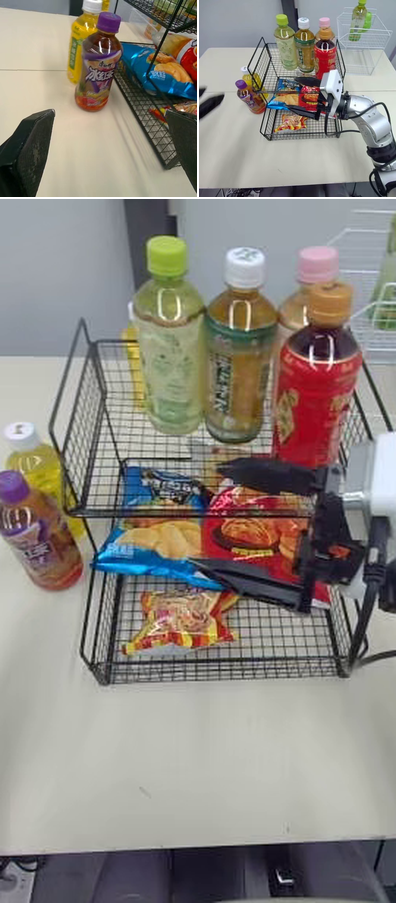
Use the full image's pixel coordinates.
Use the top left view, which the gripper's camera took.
For my lab report, what is the width of the purple-capped bottle located at (98, 62) in cm? Round it.
Answer: 5 centimetres
Along whichever side is longest, how long is the purple-capped bottle located at (98, 62) in cm? Round it.
Answer: 15 centimetres
Depth of the purple-capped bottle located at (98, 62) from the viewer in cm? Round it.
Answer: 22 centimetres
